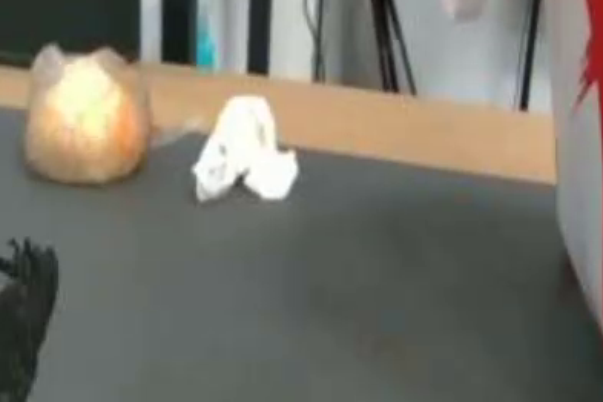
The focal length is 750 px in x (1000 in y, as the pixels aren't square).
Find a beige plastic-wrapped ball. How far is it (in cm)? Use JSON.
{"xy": [89, 125], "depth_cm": 49.1}
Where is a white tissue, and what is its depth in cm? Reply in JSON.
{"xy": [243, 152], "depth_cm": 51.8}
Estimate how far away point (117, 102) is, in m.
0.504
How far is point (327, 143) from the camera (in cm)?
64.7
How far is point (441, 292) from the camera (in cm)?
41.0
